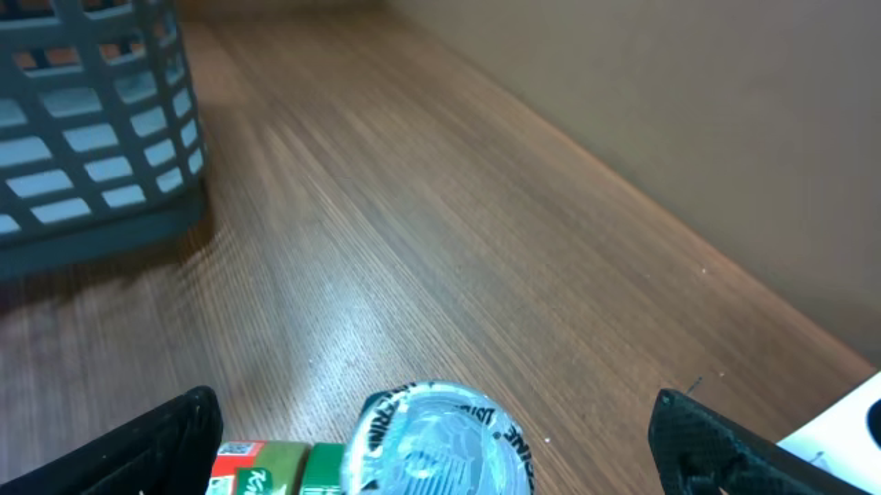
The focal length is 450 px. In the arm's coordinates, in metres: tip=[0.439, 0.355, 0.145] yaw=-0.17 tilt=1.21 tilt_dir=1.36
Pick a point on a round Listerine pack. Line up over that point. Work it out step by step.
Round Listerine pack: pixel (438, 444)
Where the gripper would land: (435, 410)
Gap right in the image ≈ -0.001 m
Gap up in the image ≈ -0.013 m
Image right, in the arm's axes = (cos(yaw), sin(yaw)) = (cos(-0.17), sin(-0.17)) = (0.986, -0.169)
Image up, in the arm's axes = (-sin(yaw), cos(yaw)) = (0.169, 0.986)
Move = gap right · image right + gap up · image up = -0.001 · (0.986, -0.169) + (-0.013) · (0.169, 0.986) = (-0.003, -0.013) m
Goal = tip + move = (0.439, 0.355) + (-0.003, -0.013) = (0.436, 0.342) m
Length of the move = √((-0.003)² + (-0.013)²) = 0.013 m
Lined up already (within 0.02 m)? 0.013 < 0.02, so yes
